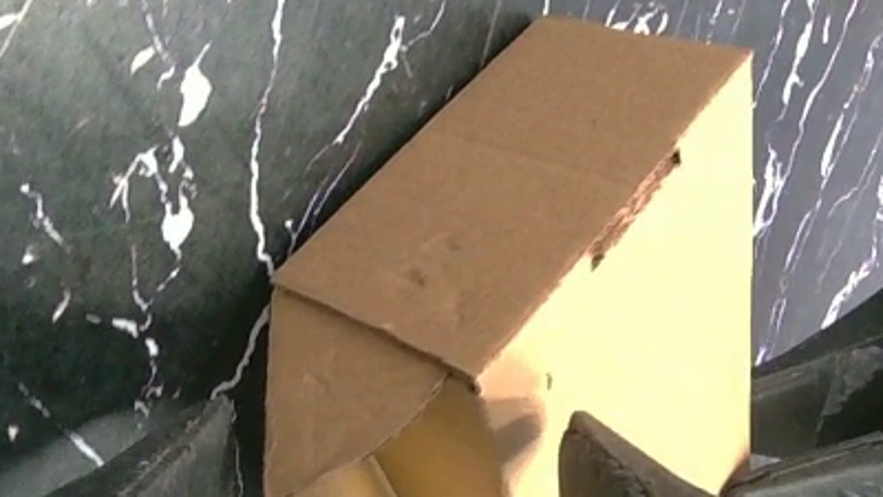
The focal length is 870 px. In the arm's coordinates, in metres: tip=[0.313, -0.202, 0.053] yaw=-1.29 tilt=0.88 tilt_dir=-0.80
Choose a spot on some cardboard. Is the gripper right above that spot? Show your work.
Cardboard: pixel (541, 266)
Going straight down, the gripper lands at: (256, 349)
Error right in the picture ≈ 0.023 m
Error up in the picture ≈ 0.027 m
Picture right, in the arm's axes = (cos(yaw), sin(yaw)) = (cos(-1.29), sin(-1.29)) = (0.277, -0.961)
Picture up, in the arm's axes = (-sin(yaw), cos(yaw)) = (0.961, 0.277)
Move = error right · picture right + error up · picture up = 0.023 · (0.277, -0.961) + 0.027 · (0.961, 0.277) = (0.032, -0.015) m
Target = tip + move = (0.313, -0.202) + (0.032, -0.015) = (0.345, -0.217) m
Length of the move = √(0.032² + (-0.015)²) = 0.035 m
Lined up (within 0.02 m)? 0.035 ≥ 0.02, so no
